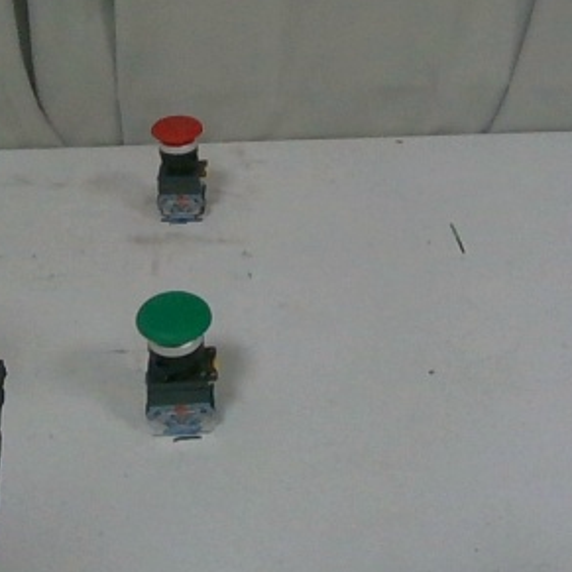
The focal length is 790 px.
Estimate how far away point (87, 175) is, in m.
0.675
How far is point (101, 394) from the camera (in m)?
0.455
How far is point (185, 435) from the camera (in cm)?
42.2
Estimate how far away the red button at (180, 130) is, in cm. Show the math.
Physical size ≈ 3.7 cm
Edge pixels: (152, 130), (201, 130)
Size in pixels = 201 - 152 = 49 px
Depth = focal length × physical size / size in pixels = 790 × 3.7 / 49 = 59.7 cm
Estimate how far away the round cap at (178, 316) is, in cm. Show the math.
Physical size ≈ 3.6 cm
Edge pixels: (150, 344), (198, 297)
Size in pixels = √((198 - 150)² + (344 - 297)²) = 67 px
Depth = focal length × physical size / size in pixels = 790 × 3.6 / 67 = 42.4 cm
